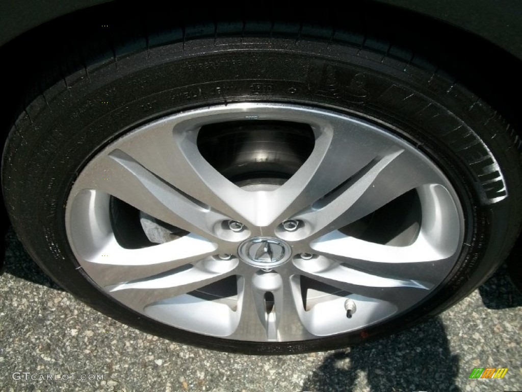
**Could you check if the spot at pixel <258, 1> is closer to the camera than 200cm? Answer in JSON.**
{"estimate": true}

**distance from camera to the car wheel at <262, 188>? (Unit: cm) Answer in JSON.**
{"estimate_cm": 104.6}

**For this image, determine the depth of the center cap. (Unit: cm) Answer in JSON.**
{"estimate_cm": 104.1}

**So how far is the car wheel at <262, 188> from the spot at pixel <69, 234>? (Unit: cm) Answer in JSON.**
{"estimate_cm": 25.2}

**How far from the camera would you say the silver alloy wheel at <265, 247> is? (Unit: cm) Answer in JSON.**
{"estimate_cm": 103.1}

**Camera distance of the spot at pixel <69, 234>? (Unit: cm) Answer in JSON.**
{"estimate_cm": 101.5}

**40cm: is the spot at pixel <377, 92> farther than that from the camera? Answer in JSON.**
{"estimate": true}

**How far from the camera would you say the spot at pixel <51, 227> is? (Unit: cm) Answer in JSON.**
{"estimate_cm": 100.8}

